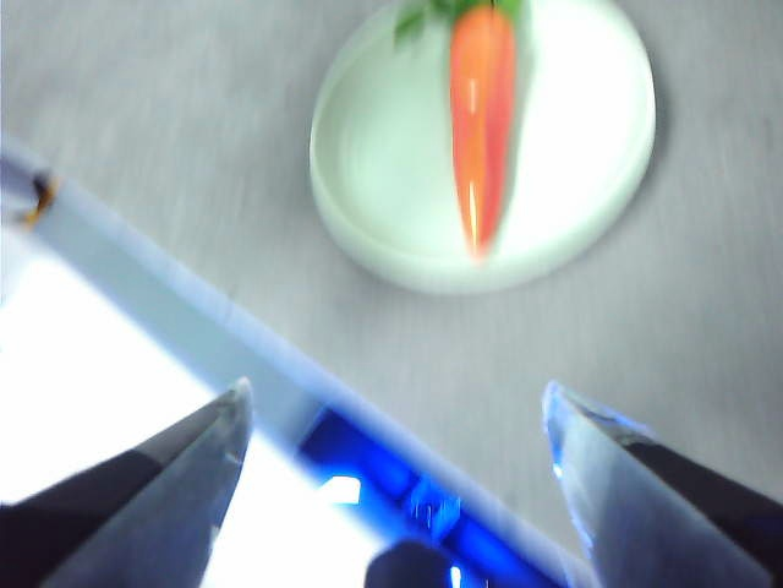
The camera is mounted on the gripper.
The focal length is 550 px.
**What distance separates the cream-white plate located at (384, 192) from the camera in millimeters?**
349 mm

**In the left-right direction, how far is the cream-white plate from the fingers in millimeters?**
left: 10 mm

